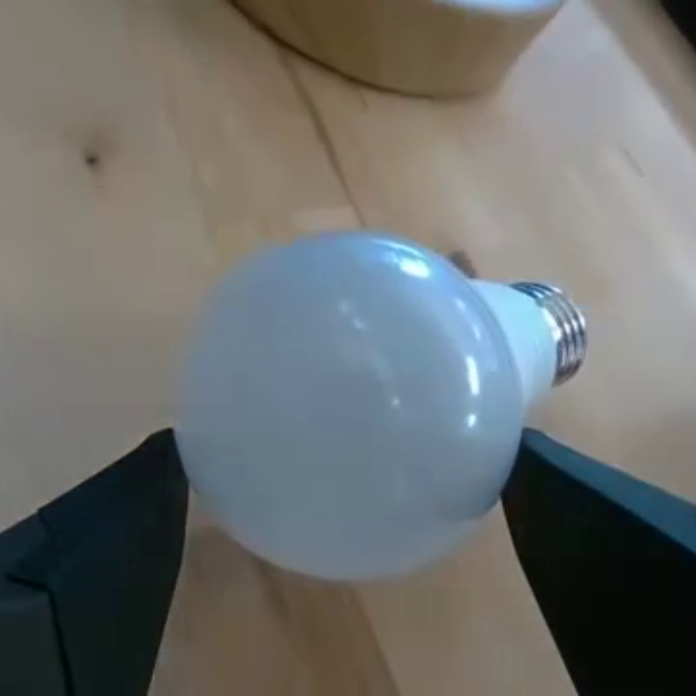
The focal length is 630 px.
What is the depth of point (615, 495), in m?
0.077
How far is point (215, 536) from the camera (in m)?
0.126
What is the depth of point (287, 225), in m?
0.167
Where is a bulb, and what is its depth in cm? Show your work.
Pixel: (376, 364)
Endpoints: (314, 575), (420, 247)
Span in the image = sqrt((420 - 314)^2 + (575 - 247)^2) = 345 px
Physical span: about 5.1 cm
Depth = focal length * physical span / span in the image = 630 * 5.1 / 345 = 9.3 cm
